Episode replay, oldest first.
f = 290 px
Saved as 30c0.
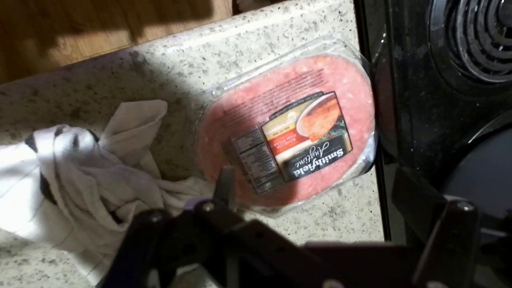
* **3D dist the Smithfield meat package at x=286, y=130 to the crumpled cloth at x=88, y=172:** 20.2 centimeters
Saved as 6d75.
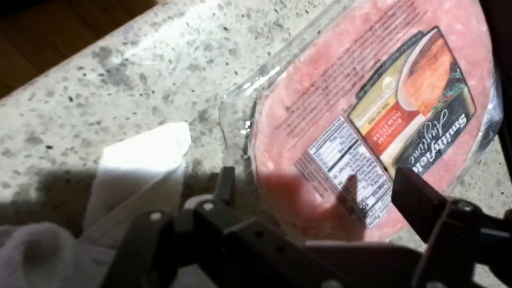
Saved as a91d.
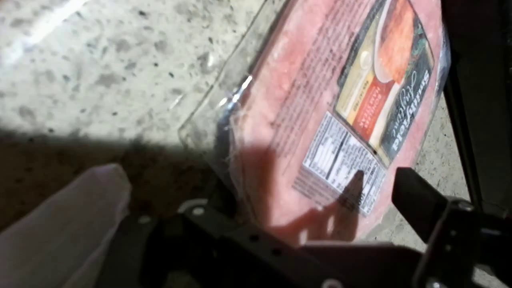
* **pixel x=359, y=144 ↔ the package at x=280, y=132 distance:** 6.5 centimeters
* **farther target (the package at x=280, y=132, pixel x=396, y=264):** the package at x=280, y=132
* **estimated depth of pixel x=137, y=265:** 8.4 centimeters
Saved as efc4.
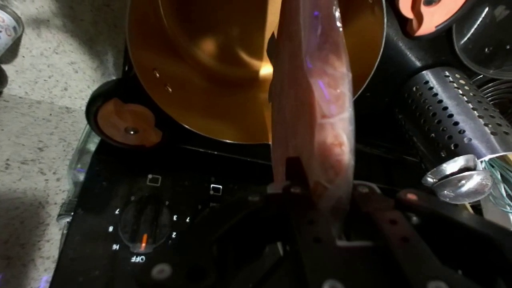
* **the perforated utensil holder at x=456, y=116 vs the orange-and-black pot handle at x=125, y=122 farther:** the perforated utensil holder
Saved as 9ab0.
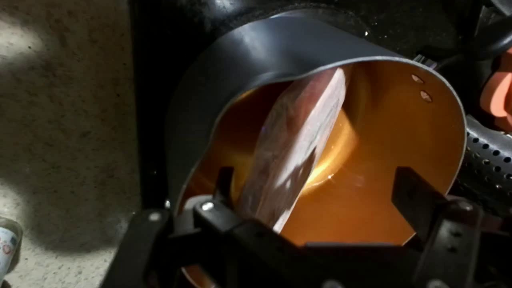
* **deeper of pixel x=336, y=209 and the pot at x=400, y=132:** pixel x=336, y=209
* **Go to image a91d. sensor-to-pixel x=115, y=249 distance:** 9.1 centimeters
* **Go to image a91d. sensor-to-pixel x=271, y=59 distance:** 13.8 centimeters
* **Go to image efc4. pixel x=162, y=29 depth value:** 33.8 centimeters
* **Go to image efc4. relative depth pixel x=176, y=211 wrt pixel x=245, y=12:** -4.9 centimeters
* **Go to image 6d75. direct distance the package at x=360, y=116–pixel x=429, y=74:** 6.4 centimeters
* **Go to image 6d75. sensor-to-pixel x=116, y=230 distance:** 15.4 centimeters
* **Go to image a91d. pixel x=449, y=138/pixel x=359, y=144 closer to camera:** pixel x=359, y=144
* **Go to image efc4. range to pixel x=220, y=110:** 36.9 centimeters
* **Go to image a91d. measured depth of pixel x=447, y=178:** 34.8 centimeters
